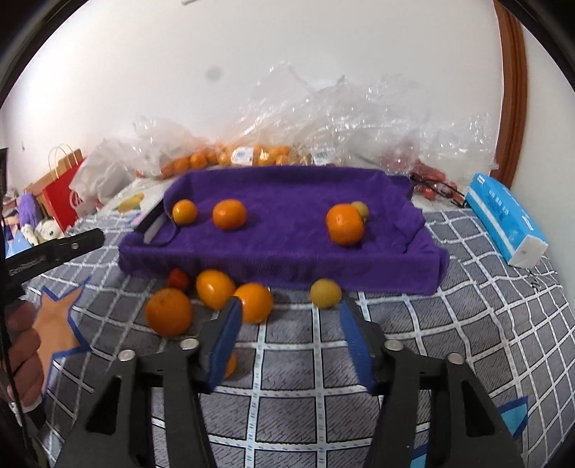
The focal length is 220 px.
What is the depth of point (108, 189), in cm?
46.3
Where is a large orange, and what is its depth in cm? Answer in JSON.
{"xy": [344, 221], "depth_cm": 21.2}
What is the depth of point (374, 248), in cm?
22.4
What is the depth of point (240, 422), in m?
0.105
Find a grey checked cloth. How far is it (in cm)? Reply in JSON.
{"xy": [292, 405], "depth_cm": 11.5}
